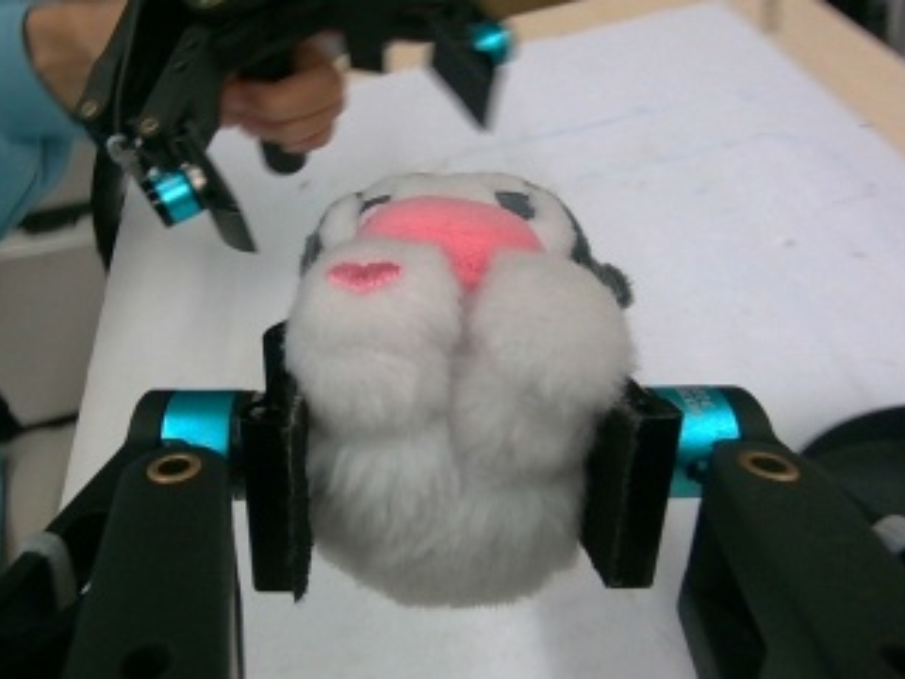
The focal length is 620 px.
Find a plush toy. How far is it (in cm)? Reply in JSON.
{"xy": [462, 352], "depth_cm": 8.4}
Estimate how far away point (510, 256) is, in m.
0.09
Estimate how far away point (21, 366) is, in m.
1.35
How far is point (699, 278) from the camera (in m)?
0.34
